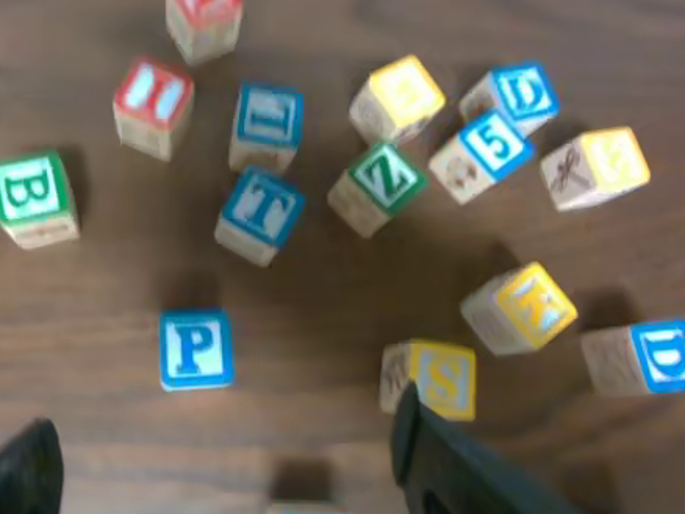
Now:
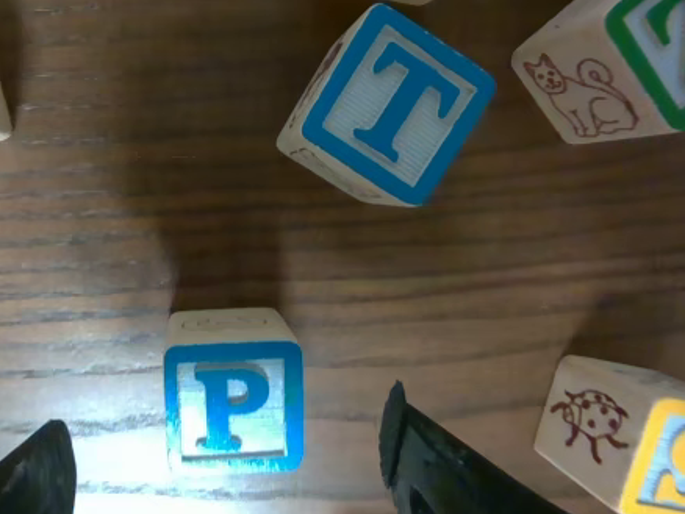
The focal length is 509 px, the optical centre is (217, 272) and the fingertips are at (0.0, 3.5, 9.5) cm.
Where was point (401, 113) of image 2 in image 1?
[265, 208]
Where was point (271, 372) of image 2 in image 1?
[214, 329]
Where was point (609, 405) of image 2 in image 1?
[400, 361]
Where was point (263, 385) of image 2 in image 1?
[210, 336]
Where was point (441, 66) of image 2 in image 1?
[281, 191]
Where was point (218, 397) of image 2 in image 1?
[187, 343]
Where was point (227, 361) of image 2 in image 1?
[191, 324]
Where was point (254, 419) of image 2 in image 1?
[206, 356]
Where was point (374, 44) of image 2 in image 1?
[250, 182]
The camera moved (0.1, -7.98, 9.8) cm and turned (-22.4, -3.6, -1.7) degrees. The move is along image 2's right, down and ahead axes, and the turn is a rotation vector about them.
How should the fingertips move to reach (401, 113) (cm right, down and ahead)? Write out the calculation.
Same point in image 1: (265, 208)
Lens distortion: small
Without the rotation = (265, 208) rotated by (22.4, 3.6, 1.7) degrees = (312, -16)
Disparity in y = -16 - 113 = -129 px
Pixels from centre = -16 - 272 = -288 px
Depth = (focal length · move down - pixels from centre · move ahead) / disparity = (509 · (-7.98) - (-288) · 9.8) / (-129) = (-4061.82 - (-2822.4)) / (-129) = -1239.42 / (-129) = 9.6 cm
Right of the camera = (x - centre x) · depth / focal length = (401 - 217) · 9.6 / 509 = 3.5 cm
Down from the camera = (y - centre y) · depth / focal length = (113 - 272) · 9.6 / 509 = -3.0 cm
Offset = (right, down, depth) - fingertips = (3.5, -3.0, 9.6) - (0.0, 3.5, 9.5) = (3.5, -6.5, 0.1) cm
Between the fingers? no
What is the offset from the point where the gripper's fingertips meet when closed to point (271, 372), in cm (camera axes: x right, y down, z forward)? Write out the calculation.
Same point in image 1: (214, 329)
Lens distortion: small
Without the rotation = (214, 329) rotated by (22.4, 3.6, 1.7) degrees = (248, 126)
Disparity in y = 126 - 372 = -246 px
Pixels from centre = 126 - 272 = -146 px
Depth = (focal length · move down - pixels from centre · move ahead) / disparity = (509 · (-7.98) - (-146) · 9.8) / (-246) = (-4061.82 - (-1430.8)) / (-246) = -2631.02 / (-246) = 10.7 cm
Right of the camera = (x - centre x) · depth / focal length = (271 - 217) · 10.7 / 509 = 1.1 cm
Down from the camera = (y - centre y) · depth / focal length = (372 - 272) · 10.7 / 509 = 2.1 cm
Offset = (right, down, depth) - fingertips = (1.1, 2.1, 10.7) - (0.0, 3.5, 9.5) = (1.1, -1.4, 1.2) cm
Between the fingers? no
